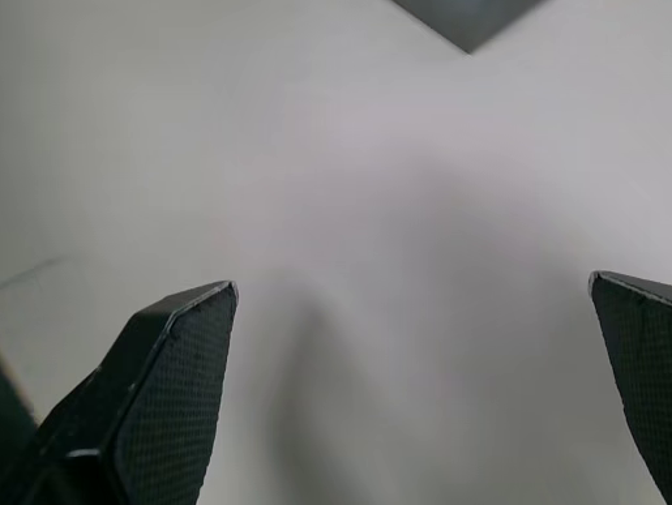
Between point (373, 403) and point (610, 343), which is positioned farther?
point (373, 403)

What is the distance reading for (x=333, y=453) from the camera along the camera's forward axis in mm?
115

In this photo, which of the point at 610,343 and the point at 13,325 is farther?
the point at 13,325

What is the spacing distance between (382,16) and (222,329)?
0.143m

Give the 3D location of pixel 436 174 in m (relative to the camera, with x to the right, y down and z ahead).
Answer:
(0.030, -0.023, 0.152)

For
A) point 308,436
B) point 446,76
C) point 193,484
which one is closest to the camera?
point 193,484

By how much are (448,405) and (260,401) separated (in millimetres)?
44

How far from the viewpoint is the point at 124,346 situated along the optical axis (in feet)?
0.226

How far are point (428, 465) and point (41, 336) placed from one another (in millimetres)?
100

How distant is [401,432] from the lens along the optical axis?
0.117m

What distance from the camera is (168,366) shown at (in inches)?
2.73

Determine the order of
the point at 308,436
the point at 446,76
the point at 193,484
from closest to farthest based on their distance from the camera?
the point at 193,484
the point at 308,436
the point at 446,76

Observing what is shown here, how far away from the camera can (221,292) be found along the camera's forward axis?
9.5 centimetres

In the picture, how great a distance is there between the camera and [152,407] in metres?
0.065

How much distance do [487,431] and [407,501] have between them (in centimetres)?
2.4

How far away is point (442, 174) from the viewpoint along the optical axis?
15.2 cm

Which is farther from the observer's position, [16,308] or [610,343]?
[16,308]

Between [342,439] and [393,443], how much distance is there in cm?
1.2

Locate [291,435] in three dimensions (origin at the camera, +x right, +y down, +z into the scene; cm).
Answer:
(-1.0, 4.2, 11.6)

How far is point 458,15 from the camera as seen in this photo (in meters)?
0.187

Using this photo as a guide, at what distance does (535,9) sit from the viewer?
0.624 ft

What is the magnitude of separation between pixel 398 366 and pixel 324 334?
20 millimetres

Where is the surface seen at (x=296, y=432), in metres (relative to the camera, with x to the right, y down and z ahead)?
(-0.009, 0.041, 0.117)
